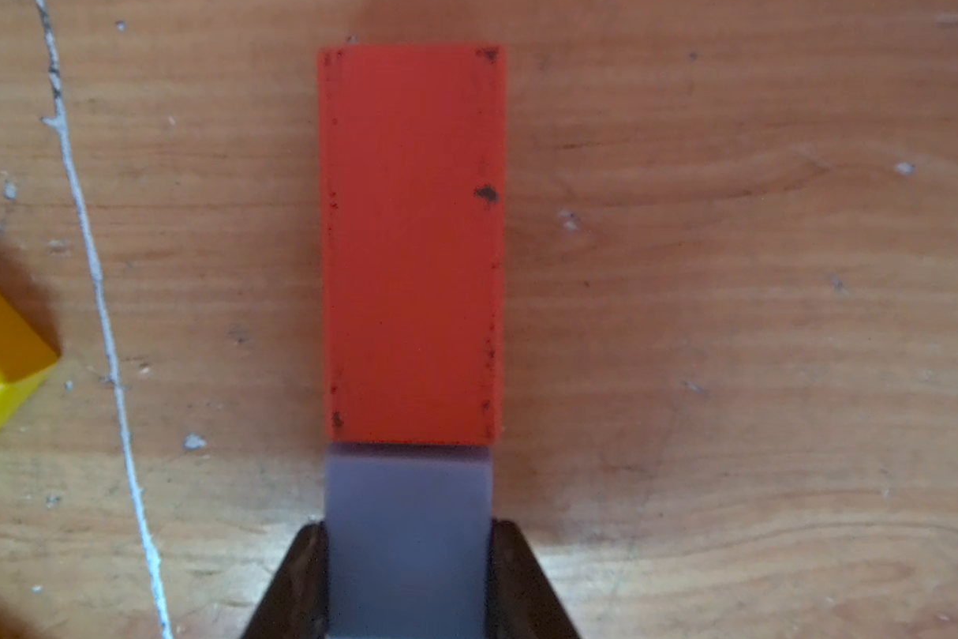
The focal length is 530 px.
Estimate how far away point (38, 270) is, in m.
0.108
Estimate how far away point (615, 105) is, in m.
0.096
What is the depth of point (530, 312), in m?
0.101
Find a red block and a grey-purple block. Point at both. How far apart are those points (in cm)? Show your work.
Red block: pixel (413, 101), depth ≈ 8.2 cm
Grey-purple block: pixel (407, 496), depth ≈ 8.5 cm
Offset in the image plane ≈ 5.8 cm
Depth offset = 8.5 - 8.2 = 0.3 cm
Straight-line distance = sqrt(offset in the image plane^2 + depth offset^2) = sqrt(5.8^2 + 0.3^2) = 5.8 cm
